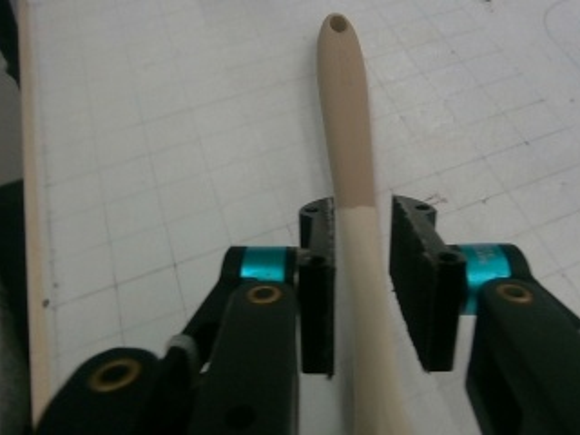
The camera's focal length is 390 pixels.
Question: Has the wooden handle at (x=348, y=136) got more than 40 centimeters of space between it and the camera?
Answer: No

Question: Distance of the white gridded mat at (x=164, y=164) from the lens?
Answer: 18.8 centimeters

Question: is point (x=327, y=260) behind point (x=62, y=122) depth-wise
Answer: No

Question: Is the camera closer to point (x=67, y=316) than to point (x=406, y=77)?
Answer: Yes

Question: Please report the distance between the lens and point (x=37, y=347).
Answer: 15.5 centimeters

Question: Is the separation between point (x=437, y=102) and the camera under 30 centimeters?
Answer: Yes

Question: Depth reading at point (x=13, y=118)?
Answer: 114.8 centimeters

Question: Between the wooden handle at (x=348, y=136) and point (x=406, y=77), how far is it?
Answer: 5.7 centimeters

